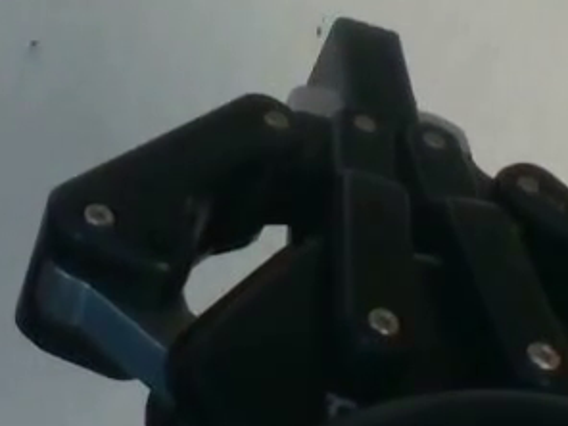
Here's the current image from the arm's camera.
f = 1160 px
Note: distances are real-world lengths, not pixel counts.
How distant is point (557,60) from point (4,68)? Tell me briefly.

19.8 cm

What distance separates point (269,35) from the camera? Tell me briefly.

That's 41.2 cm.

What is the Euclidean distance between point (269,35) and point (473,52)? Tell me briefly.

Straight line: 7.4 cm.

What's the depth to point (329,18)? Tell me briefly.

Approximately 41.1 cm.

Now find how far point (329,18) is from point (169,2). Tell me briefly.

It's about 5.6 cm.

